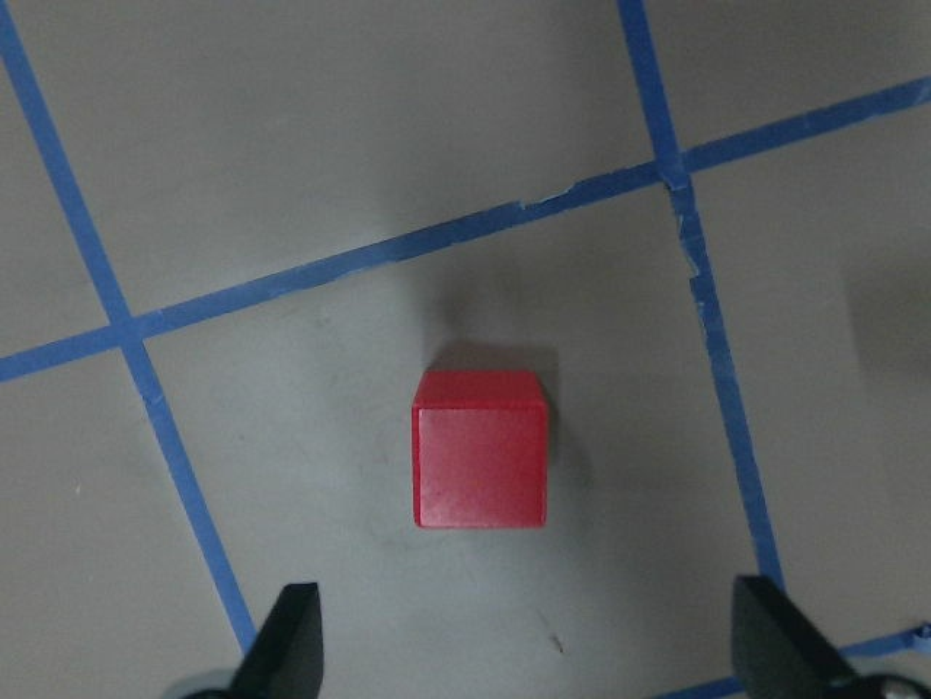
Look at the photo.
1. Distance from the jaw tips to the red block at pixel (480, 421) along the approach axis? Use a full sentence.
Projected onto the approach axis, the distance from the fingertips to the red block at pixel (480, 421) comes to 8.1 centimetres.
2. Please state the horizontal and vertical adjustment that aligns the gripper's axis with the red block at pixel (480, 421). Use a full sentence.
To center the red block at pixel (480, 421) on the tool axis, the gripper moves 0.9 centimetres to the left and 2.4 centimetres up.
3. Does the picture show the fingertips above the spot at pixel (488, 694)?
Yes.
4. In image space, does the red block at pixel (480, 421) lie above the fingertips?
Yes.
